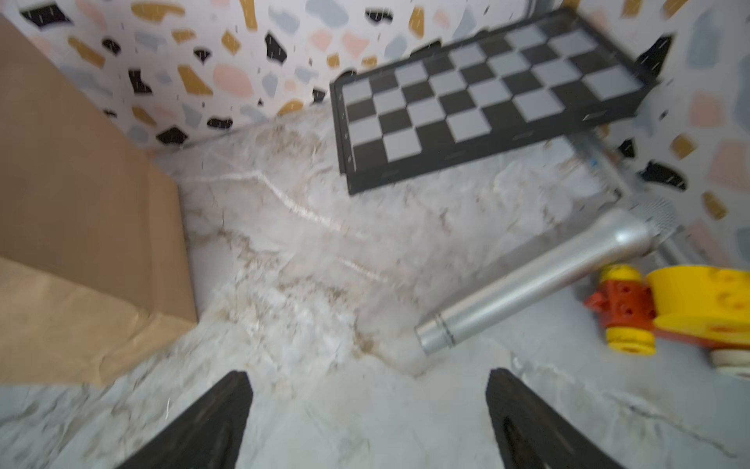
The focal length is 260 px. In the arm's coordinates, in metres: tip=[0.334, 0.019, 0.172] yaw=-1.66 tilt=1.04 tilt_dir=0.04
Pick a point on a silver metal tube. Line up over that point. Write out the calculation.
Silver metal tube: pixel (618, 238)
Spot straight below the gripper: (412, 400)
Offset right in the picture ≈ 0.180 m
Offset up in the picture ≈ 0.103 m
Picture right, in the arm's axes = (cos(yaw), sin(yaw)) = (cos(-1.66), sin(-1.66)) = (-0.089, -0.996)
Picture up, in the arm's axes = (-sin(yaw), cos(yaw)) = (0.996, -0.089)
Move = offset right × picture right + offset up × picture up = 0.180 × (-0.089, -0.996) + 0.103 × (0.996, -0.089) = (0.087, -0.188) m
New position = tip + move = (0.334, 0.019) + (0.087, -0.188) = (0.421, -0.169) m
Distance to move = √(0.087² + (-0.188)²) = 0.207 m
Lined up before moving (within 0.02 m)? 0.207 ≥ 0.02, so no
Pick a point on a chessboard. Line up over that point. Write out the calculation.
Chessboard: pixel (537, 80)
Spot straight below the gripper: (412, 400)
Offset right in the picture ≈ 0.179 m
Offset up in the picture ≈ 0.306 m
Picture right, in the arm's axes = (cos(yaw), sin(yaw)) = (cos(-1.66), sin(-1.66)) = (-0.089, -0.996)
Picture up, in the arm's axes = (-sin(yaw), cos(yaw)) = (0.996, -0.089)
Move = offset right × picture right + offset up × picture up = 0.179 × (-0.089, -0.996) + 0.306 × (0.996, -0.089) = (0.289, -0.206) m
New position = tip + move = (0.334, 0.019) + (0.289, -0.206) = (0.623, -0.187) m
Distance to move = √(0.289² + (-0.206)²) = 0.355 m
Lined up before moving (within 0.02 m)? 0.355 ≥ 0.02, so no
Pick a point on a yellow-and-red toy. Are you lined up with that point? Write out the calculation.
Yellow-and-red toy: pixel (678, 305)
Spot straight below the gripper: (412, 400)
Offset right in the picture ≈ 0.183 m
Offset up in the picture ≈ 0.049 m
Picture right, in the arm's axes = (cos(yaw), sin(yaw)) = (cos(-1.66), sin(-1.66)) = (-0.089, -0.996)
Picture up, in the arm's axes = (-sin(yaw), cos(yaw)) = (0.996, -0.089)
Move = offset right × picture right + offset up × picture up = 0.183 × (-0.089, -0.996) + 0.049 × (0.996, -0.089) = (0.033, -0.187) m
New position = tip + move = (0.334, 0.019) + (0.033, -0.187) = (0.367, -0.168) m
Distance to move = √(0.033² + (-0.187)²) = 0.190 m
Lined up (within 0.02 m)? 0.190 ≥ 0.02, so no
